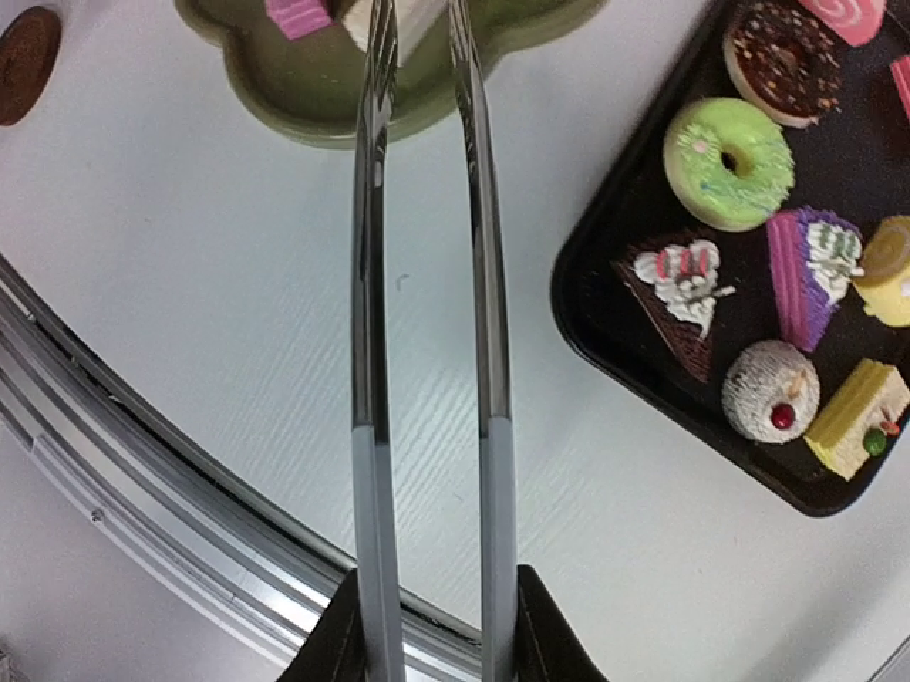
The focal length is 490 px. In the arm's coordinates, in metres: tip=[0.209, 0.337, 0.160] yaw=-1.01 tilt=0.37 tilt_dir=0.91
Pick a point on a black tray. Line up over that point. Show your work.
Black tray: pixel (850, 157)
Going straight down, the gripper lands at: (442, 590)
Error right in the picture ≈ 0.227 m
Error up in the picture ≈ 0.145 m
Picture right, in the arm's axes = (cos(yaw), sin(yaw)) = (cos(-1.01), sin(-1.01)) = (0.532, -0.847)
Picture up, in the arm's axes = (-sin(yaw), cos(yaw)) = (0.847, 0.532)
Move = error right × picture right + error up × picture up = 0.227 × (0.532, -0.847) + 0.145 × (0.847, 0.532) = (0.244, -0.115) m
New position = tip + move = (0.209, 0.337) + (0.244, -0.115) = (0.453, 0.222) m
Length of the move = √(0.244² + (-0.115)²) = 0.270 m
Lined up already (within 0.02 m)? 0.270 ≥ 0.02, so no
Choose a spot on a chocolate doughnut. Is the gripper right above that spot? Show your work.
Chocolate doughnut: pixel (778, 49)
Going straight down, the gripper lands at: (442, 590)
Error right in the picture ≈ 0.162 m
Error up in the picture ≈ 0.191 m
Picture right, in the arm's axes = (cos(yaw), sin(yaw)) = (cos(-1.01), sin(-1.01)) = (0.532, -0.847)
Picture up, in the arm's axes = (-sin(yaw), cos(yaw)) = (0.847, 0.532)
Move = error right × picture right + error up × picture up = 0.162 × (0.532, -0.847) + 0.191 × (0.847, 0.532) = (0.248, -0.036) m
New position = tip + move = (0.209, 0.337) + (0.248, -0.036) = (0.457, 0.301) m
Length of the move = √(0.248² + (-0.036)²) = 0.251 m
Lined up (within 0.02 m)? 0.251 ≥ 0.02, so no
